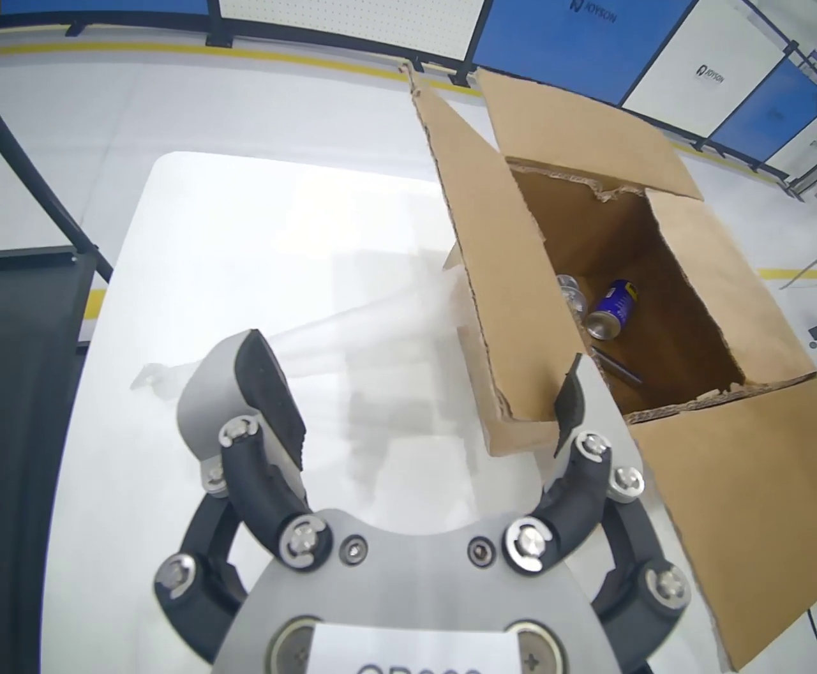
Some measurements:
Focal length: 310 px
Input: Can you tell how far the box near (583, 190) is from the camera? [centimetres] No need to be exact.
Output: 31 centimetres.
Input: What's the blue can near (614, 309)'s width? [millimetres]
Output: 39 millimetres.
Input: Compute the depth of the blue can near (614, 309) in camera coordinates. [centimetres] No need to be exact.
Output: 38 centimetres.
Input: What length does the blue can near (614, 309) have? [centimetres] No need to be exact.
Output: 9 centimetres.
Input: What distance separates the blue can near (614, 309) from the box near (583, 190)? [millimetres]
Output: 158 millimetres.
